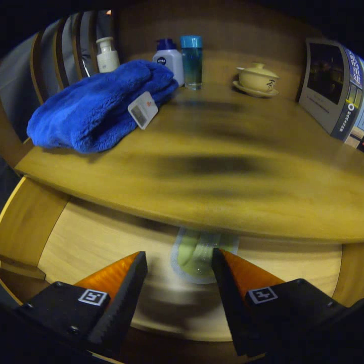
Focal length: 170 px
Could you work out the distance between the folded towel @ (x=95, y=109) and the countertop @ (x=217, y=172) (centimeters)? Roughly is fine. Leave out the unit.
11
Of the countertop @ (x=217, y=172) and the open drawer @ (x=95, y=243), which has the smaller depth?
countertop
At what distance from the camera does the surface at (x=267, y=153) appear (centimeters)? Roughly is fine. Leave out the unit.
13
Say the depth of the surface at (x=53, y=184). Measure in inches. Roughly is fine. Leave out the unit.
5
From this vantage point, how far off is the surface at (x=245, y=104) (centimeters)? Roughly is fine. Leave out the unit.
22
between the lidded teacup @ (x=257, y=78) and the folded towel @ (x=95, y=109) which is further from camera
lidded teacup
